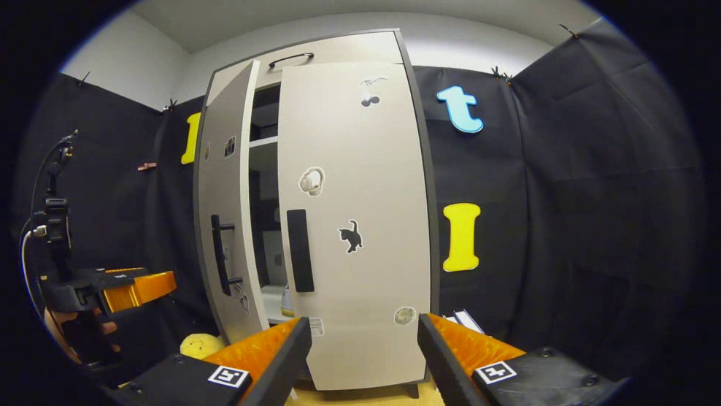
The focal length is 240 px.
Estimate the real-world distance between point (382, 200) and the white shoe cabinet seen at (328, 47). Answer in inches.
18.0
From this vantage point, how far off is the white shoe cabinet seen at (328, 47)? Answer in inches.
18.1
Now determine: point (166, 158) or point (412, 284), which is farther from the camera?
point (166, 158)
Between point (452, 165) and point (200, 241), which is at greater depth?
point (452, 165)
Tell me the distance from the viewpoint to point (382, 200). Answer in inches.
16.2
